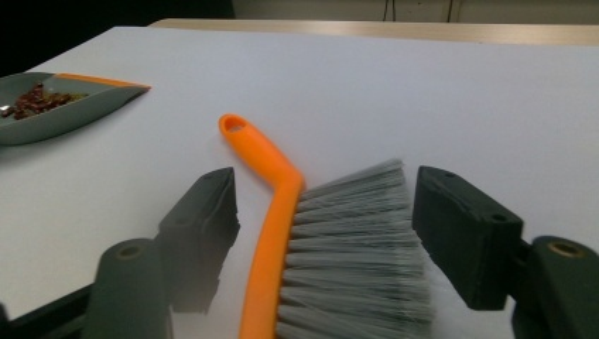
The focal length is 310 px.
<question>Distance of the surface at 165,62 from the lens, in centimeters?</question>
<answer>39.5 cm</answer>
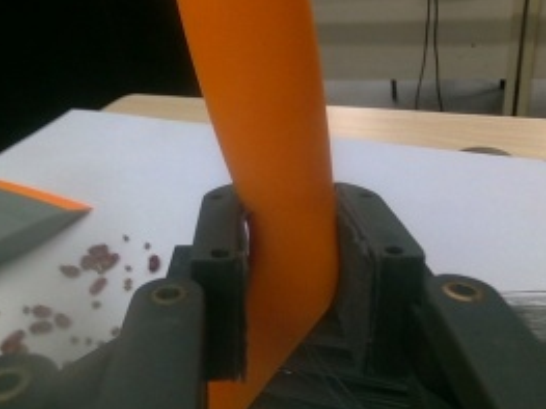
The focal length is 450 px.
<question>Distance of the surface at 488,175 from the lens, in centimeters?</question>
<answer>34.1 cm</answer>
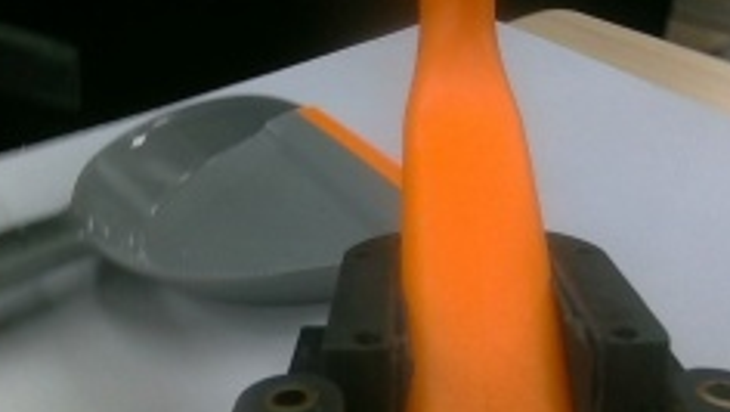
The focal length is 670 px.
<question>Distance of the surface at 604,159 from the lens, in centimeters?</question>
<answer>33.7 cm</answer>
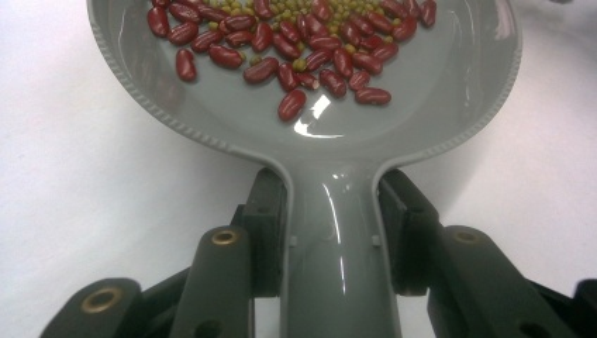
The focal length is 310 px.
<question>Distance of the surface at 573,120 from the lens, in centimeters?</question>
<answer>19.7 cm</answer>
